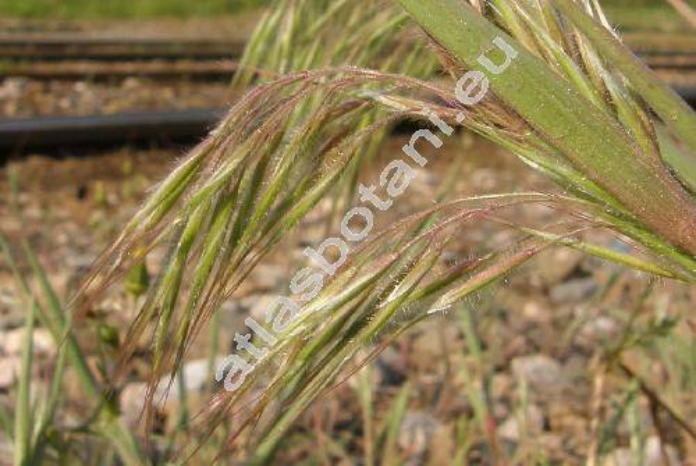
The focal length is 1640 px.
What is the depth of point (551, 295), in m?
1.001
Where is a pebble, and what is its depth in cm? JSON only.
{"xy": [173, 394], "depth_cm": 79.0}
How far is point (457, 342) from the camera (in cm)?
87.1
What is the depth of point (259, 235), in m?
0.444
